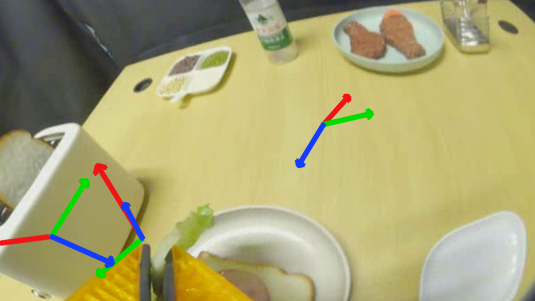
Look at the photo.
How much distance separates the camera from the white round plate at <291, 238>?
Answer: around 29.3 cm
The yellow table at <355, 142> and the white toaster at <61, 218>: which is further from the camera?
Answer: the yellow table
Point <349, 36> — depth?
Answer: around 52.5 cm
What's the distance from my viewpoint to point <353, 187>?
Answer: around 33.1 cm
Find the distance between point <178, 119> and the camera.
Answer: around 51.2 cm
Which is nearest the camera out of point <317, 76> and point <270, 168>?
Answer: point <270, 168>
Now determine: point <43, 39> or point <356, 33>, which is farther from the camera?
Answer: point <43, 39>
